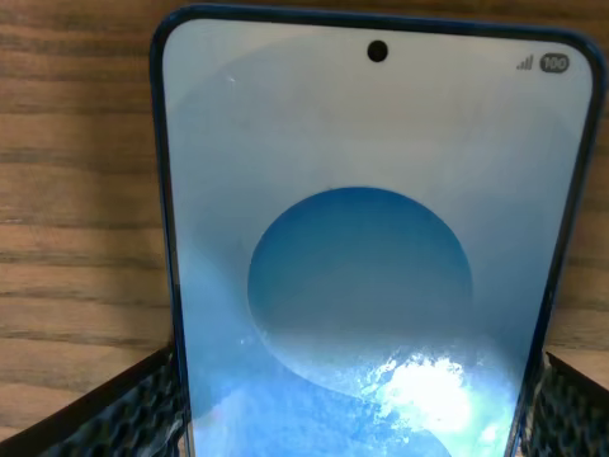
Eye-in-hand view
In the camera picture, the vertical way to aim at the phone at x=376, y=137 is up.
